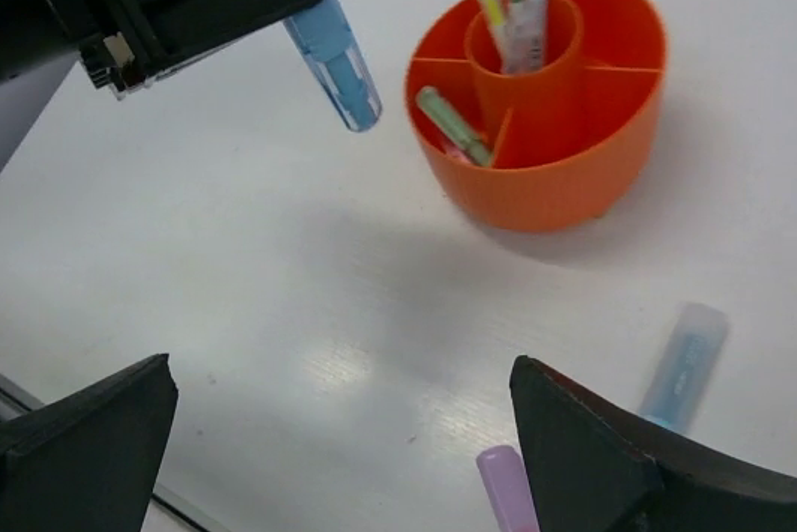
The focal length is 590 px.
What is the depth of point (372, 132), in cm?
48.3
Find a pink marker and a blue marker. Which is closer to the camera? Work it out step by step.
Pink marker: at (502, 465), depth ~ 34.7 cm
Blue marker: at (322, 35), depth ~ 26.0 cm
Compare the depths: 26.0 < 34.7
Closer: blue marker
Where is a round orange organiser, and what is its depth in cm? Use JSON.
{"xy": [568, 128], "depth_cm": 34.4}
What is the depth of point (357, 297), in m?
0.428
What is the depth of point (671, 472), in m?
0.077
